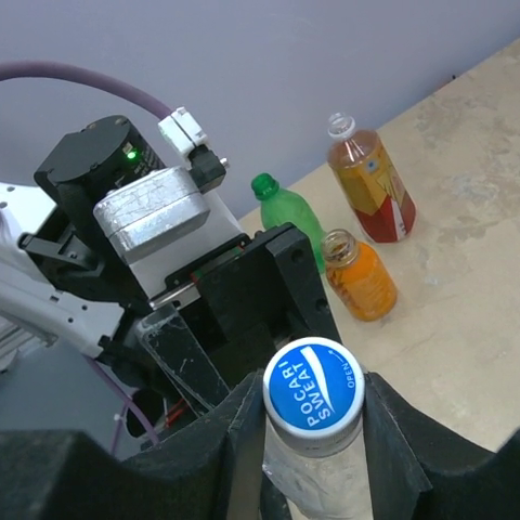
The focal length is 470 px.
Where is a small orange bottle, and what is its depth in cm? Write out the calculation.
Pixel: (360, 281)
Endpoints: (334, 288), (380, 258)
Span in the image = √((380 − 334)² + (288 − 258)²) = 55 px
Actual span ≈ 6.0 cm
Depth = focal length × actual span / span in the image = 470 × 6.0 / 55 = 51.3 cm
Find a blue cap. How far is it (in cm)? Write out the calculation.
Pixel: (312, 376)
Endpoints: (313, 337), (313, 455)
Span in the image = 455 − 337 = 118 px
Actual span ≈ 3.2 cm
Depth = focal length × actual span / span in the image = 470 × 3.2 / 118 = 12.7 cm
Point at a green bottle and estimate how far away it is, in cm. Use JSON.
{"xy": [284, 206], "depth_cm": 56.0}
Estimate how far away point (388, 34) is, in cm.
71.8
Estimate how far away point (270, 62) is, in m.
0.688
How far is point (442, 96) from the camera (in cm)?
75.8
